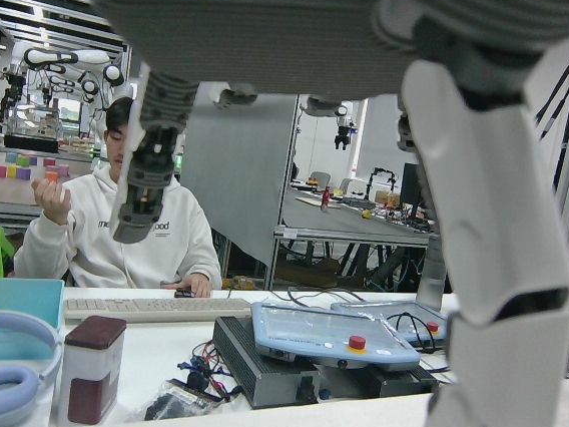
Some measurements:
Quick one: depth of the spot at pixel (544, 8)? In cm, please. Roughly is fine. 6
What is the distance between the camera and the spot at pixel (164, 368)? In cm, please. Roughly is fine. 84
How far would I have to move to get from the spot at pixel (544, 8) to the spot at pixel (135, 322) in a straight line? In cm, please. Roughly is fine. 105
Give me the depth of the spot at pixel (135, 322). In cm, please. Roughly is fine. 101
